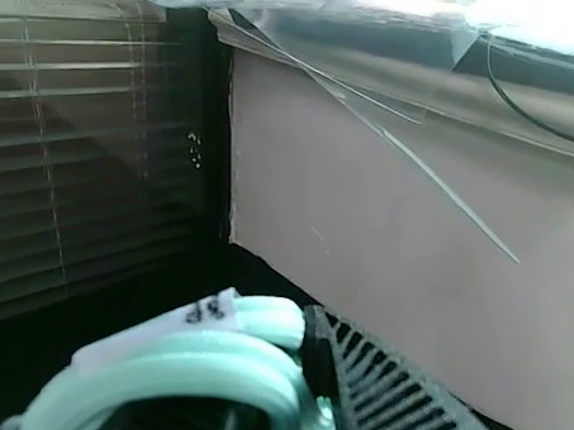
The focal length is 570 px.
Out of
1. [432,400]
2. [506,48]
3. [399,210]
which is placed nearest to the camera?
[432,400]

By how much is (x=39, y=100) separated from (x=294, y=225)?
27.0 cm

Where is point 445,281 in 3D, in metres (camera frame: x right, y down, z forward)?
(0.136, 0.057, 0.488)

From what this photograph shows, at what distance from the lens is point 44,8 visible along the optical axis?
49.4 centimetres

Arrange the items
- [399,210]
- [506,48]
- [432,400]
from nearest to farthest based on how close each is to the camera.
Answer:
1. [432,400]
2. [506,48]
3. [399,210]

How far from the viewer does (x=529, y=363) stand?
449mm

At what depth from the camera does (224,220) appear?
0.709 m

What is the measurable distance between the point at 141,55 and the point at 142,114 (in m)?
0.059

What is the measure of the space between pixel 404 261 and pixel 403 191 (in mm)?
69

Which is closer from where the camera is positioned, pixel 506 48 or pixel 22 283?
pixel 506 48

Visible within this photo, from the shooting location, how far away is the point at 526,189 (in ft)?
1.285

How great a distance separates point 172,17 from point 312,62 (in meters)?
0.192

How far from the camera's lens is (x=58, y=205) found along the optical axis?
22.45 inches

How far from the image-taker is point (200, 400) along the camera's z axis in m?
0.100

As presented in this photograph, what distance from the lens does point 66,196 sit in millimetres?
572

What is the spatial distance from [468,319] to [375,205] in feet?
0.420

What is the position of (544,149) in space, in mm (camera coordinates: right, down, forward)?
(168, -43, 368)

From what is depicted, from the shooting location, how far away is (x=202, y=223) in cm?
69.4

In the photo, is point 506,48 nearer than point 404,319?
Yes

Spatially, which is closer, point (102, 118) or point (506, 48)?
point (506, 48)

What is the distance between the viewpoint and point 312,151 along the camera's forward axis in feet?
1.832

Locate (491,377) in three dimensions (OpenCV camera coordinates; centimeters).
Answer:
(17.5, 14.0, 48.5)

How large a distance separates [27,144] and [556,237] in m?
0.446
